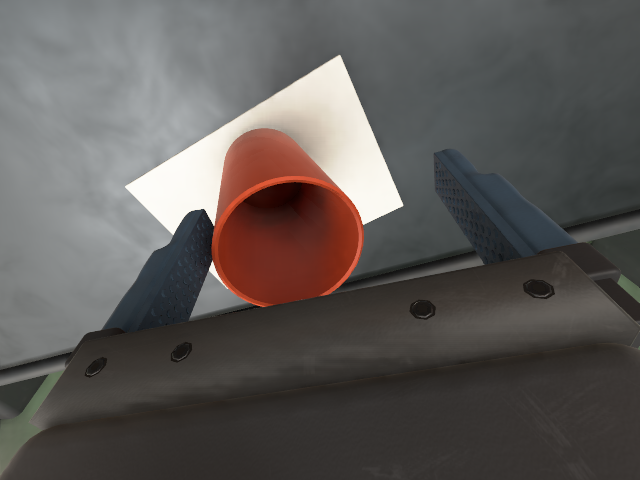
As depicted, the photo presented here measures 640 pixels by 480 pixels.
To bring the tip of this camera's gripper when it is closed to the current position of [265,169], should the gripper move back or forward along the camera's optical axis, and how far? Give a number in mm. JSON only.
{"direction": "back", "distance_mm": 19}

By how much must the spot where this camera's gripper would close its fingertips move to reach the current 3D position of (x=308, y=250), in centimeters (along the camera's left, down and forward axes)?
(0.6, 2.6, 3.5)

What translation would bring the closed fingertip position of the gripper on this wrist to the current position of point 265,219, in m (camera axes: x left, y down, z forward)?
(0.039, 0.005, 0.077)

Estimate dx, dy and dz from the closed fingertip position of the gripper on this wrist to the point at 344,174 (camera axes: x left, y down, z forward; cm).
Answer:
(-2.1, -3.3, 10.0)

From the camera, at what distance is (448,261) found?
0.319m

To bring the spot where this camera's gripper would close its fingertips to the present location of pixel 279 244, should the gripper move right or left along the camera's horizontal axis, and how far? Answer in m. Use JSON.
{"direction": "left", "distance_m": 0.025}

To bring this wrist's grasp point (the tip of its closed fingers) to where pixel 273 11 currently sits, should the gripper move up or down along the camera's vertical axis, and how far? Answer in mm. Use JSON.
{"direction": "up", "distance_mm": 121}

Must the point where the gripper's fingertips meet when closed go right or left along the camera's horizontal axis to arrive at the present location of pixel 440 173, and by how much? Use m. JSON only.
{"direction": "right", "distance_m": 0.053}

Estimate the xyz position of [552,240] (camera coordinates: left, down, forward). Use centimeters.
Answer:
(-6.0, 0.0, 8.0)

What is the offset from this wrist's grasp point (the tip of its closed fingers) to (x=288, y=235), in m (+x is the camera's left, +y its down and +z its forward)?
(0.020, 0.017, 0.057)

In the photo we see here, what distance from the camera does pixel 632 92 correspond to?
0.767 ft

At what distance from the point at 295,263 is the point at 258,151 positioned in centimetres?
6.6

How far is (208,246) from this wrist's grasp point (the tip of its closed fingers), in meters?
0.058

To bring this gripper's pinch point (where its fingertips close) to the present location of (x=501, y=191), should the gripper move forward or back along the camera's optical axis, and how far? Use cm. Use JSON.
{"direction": "back", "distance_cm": 4.9}

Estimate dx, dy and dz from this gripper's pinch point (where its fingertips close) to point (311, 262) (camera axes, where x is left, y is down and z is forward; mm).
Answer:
(4, 33, 26)

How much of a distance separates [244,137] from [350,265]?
118 mm

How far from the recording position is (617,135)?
25.2 centimetres

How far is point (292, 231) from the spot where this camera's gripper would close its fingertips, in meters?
0.063

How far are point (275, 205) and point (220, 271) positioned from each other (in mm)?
119

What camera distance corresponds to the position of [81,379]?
0.066 meters
